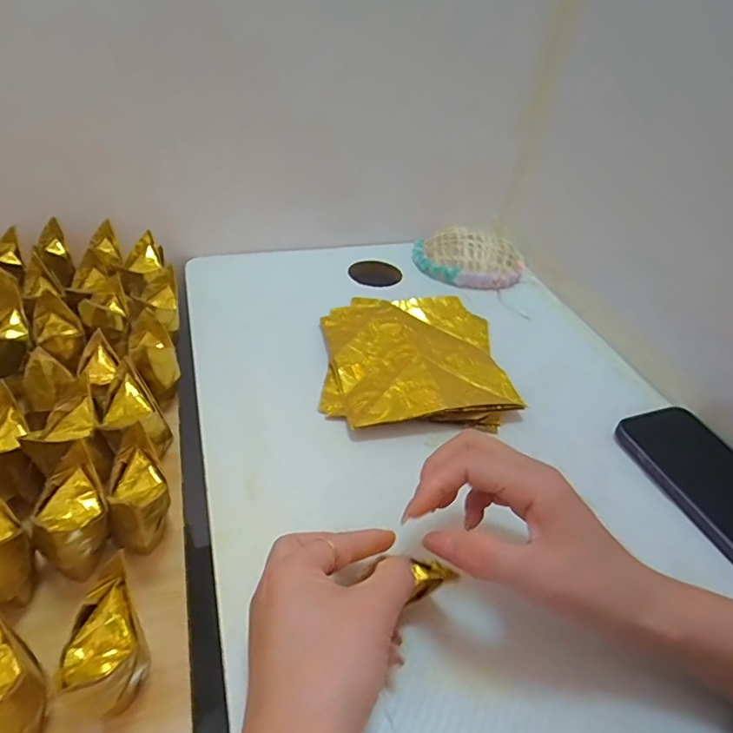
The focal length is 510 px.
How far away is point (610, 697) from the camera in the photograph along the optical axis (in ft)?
0.832

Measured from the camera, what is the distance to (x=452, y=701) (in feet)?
0.810

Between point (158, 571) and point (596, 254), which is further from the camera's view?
point (596, 254)

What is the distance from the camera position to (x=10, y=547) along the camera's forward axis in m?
0.258

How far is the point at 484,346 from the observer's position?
1.529ft

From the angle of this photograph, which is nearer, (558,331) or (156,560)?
(156,560)

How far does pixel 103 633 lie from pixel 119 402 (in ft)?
0.483

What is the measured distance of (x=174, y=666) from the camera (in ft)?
0.842

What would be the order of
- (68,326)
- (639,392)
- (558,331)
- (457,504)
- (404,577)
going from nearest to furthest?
1. (404,577)
2. (457,504)
3. (68,326)
4. (639,392)
5. (558,331)

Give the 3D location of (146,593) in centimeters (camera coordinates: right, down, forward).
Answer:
(-12.3, 12.7, 28.6)

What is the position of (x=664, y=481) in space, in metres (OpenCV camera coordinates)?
(0.206, 0.080, 0.354)

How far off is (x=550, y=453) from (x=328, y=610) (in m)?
0.238

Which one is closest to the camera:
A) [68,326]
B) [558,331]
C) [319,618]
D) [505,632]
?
[319,618]

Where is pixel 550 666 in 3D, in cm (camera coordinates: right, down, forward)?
(9.3, 15.2, 25.9)

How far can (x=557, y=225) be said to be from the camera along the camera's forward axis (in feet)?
1.370

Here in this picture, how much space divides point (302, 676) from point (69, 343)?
0.927 feet

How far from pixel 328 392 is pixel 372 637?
0.707ft

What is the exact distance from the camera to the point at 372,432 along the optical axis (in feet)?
1.223

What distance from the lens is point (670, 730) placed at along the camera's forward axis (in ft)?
0.807

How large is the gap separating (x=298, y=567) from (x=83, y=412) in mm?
182

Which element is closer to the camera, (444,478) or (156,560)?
(444,478)

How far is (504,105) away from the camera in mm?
488

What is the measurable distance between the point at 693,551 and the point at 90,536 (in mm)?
372
